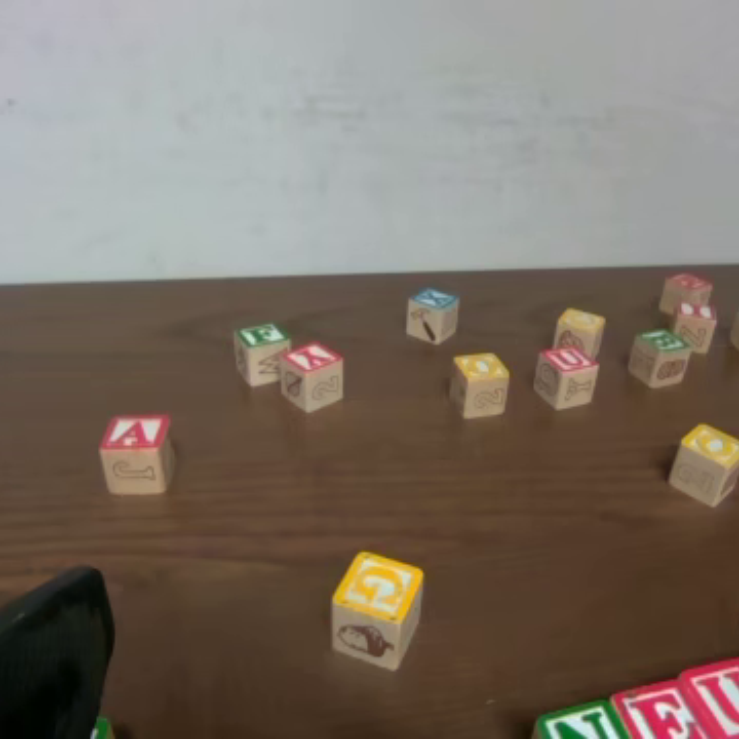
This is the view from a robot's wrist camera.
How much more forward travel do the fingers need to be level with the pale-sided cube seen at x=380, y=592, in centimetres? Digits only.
13.2

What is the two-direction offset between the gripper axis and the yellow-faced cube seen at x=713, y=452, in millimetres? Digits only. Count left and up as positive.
(-160, -130)

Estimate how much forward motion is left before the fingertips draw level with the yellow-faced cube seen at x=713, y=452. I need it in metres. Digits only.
0.240

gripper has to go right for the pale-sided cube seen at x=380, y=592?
No

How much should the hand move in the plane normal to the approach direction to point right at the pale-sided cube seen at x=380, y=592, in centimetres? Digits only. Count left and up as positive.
(1.7, -12.7)

